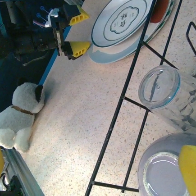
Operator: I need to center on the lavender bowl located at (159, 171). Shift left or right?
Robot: Right.
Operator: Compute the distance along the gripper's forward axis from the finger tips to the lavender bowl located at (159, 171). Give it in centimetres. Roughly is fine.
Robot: About 6 cm.
